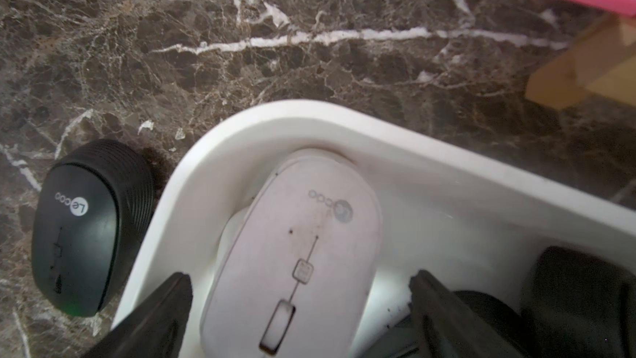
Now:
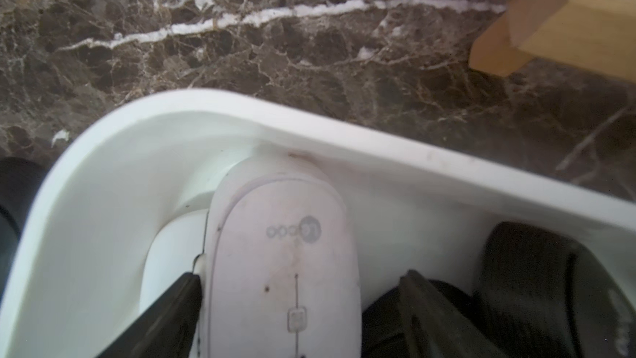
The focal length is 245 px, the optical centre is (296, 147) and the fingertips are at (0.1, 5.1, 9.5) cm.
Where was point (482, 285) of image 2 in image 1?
[532, 303]
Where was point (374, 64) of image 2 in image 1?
[432, 87]
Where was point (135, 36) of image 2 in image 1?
[218, 45]
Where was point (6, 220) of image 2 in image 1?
[108, 191]
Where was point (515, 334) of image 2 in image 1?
[567, 352]
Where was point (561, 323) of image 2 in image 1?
[615, 347]
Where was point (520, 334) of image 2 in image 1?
[572, 352]
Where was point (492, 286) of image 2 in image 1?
[543, 304]
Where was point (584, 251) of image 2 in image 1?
out of view
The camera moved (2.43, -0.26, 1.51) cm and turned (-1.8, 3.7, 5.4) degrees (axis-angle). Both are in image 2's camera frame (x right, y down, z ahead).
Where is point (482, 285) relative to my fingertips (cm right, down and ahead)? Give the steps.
Same point in image 1: (532, 303)
Lens distortion: small
Corrected for the turn = (532, 303) rotated by (1.8, -3.7, -5.4) degrees = (512, 264)
Parallax in x = 512 - 482 = 30 px
Pixels from centre = 512 - 296 = 216 px
Depth = (focal length * move right - pixels from centre * move ahead) / parallax = (245 * 2.43 - 216 * 1.51) / 30 = (595.35 - 326.16) / 30 = 269.19 / 30 = 9.0 cm
Right of the camera ~ 6.8 cm
Down from the camera ~ 4.7 cm
From the fingertips = (right, down, depth) - fingertips = (6.8, 4.7, 9.0) - (0.1, 5.1, 9.5) = (6.7, -0.4, -0.5) cm
Is that point where the fingertips would close? no
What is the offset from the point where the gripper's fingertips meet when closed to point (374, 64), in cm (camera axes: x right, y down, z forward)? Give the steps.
Same point in image 1: (432, 87)
Lens distortion: small
Corrected for the turn = (432, 87) rotated by (1.8, -3.7, -5.4) degrees = (407, 69)
Parallax in x = 407 - 374 = 33 px
Pixels from centre = 407 - 296 = 111 px
Depth = (focal length * move right - pixels from centre * move ahead) / parallax = (245 * 2.43 - 111 * 1.51) / 33 = (595.35 - 167.61) / 33 = 427.74 / 33 = 13.0 cm
Right of the camera ~ 4.1 cm
Down from the camera ~ -4.1 cm
From the fingertips = (right, down, depth) - fingertips = (4.1, -4.1, 13.0) - (0.1, 5.1, 9.5) = (4.0, -9.2, 3.5) cm
Is that point where the fingertips would close? no
